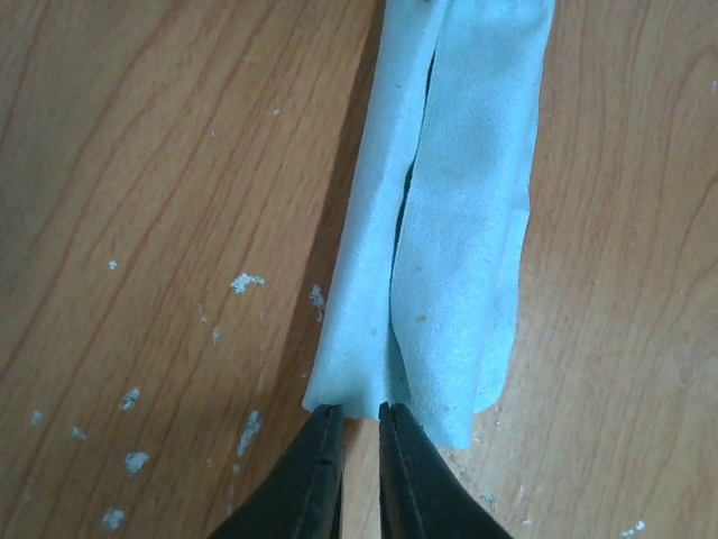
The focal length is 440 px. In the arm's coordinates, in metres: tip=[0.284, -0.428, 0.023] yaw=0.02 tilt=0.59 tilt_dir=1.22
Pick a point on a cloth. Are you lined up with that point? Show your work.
Cloth: pixel (420, 328)
Where the gripper would land: (358, 428)
Error right in the image: about 0.012 m
Error up in the image: about 0.023 m
Image right, in the arm's axes = (cos(yaw), sin(yaw)) = (cos(0.02), sin(0.02)) = (1.000, 0.020)
Image up, in the arm's axes = (-sin(yaw), cos(yaw)) = (-0.020, 1.000)
Move = error right * image right + error up * image up = 0.012 * (1.000, 0.020) + 0.023 * (-0.020, 1.000) = (0.012, 0.023) m
Target = tip + move = (0.284, -0.428) + (0.012, 0.023) = (0.296, -0.405) m
Distance to move = sqrt(0.012^2 + 0.023^2) = 0.026 m
Lined up (within 0.02 m)? 0.026 >= 0.02, so no
